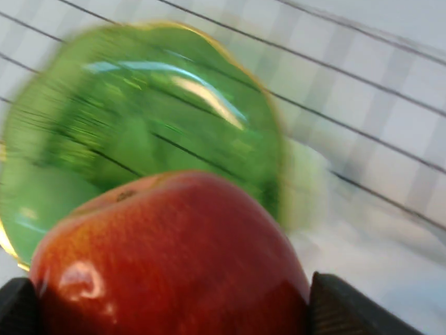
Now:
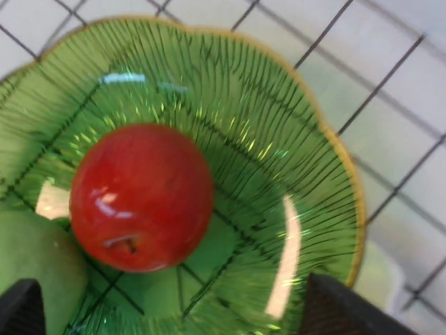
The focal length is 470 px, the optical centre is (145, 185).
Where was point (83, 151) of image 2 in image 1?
[91, 131]
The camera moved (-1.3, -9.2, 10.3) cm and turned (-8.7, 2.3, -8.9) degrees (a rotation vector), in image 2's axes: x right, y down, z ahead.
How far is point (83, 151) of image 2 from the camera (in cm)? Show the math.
In image 1: (91, 131)
Lens distortion: small
Without the rotation = (91, 131) rotated by (8.7, -2.3, 8.9) degrees = (85, 47)
Shift in y = 47 − 151 = -104 px
Pixels from centre = 47 − 185 = -138 px
Depth = (focal length × move down − pixels from centre × move ahead) ÷ shift = (470 × (-9.2) − (-138) × 10.3) ÷ (-104) = (-4324 − (-1421.4)) ÷ (-104) = -2902.6 ÷ (-104) = 27.9 cm
